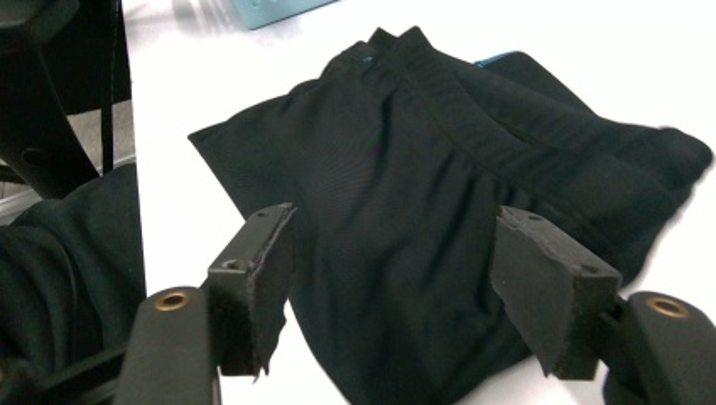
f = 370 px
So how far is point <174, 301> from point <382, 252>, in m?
It comes to 0.102 metres.
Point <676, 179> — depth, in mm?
That's 131 millimetres.
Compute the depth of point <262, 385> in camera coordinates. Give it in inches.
Depth: 5.9 inches.
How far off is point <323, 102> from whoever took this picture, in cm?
Depth: 22.0 centimetres.
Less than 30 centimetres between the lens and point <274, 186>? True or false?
True.
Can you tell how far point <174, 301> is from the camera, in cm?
Estimated at 6.7 centimetres.
